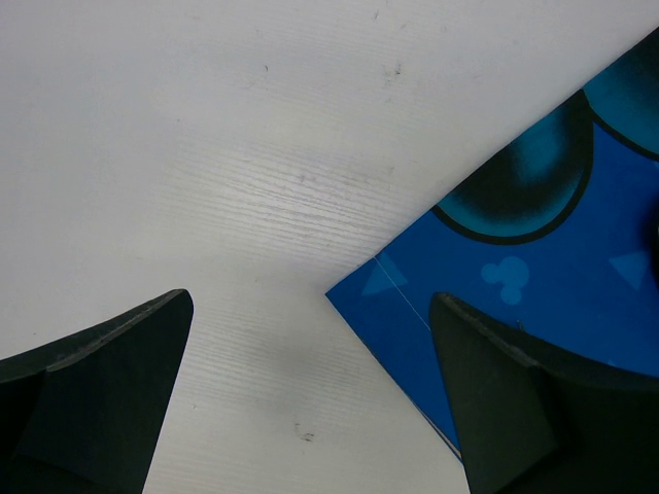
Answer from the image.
- How distant is the spot at pixel x=255, y=33 from the spot at pixel x=526, y=208, in cm?
- 23.5cm
- How distant is the spot at pixel x=246, y=288 from the spot at pixel x=640, y=160, in cm?
- 30.8cm
- How distant is the spot at pixel x=249, y=428 from the spot at pixel x=554, y=226, in cm?
- 26.8cm
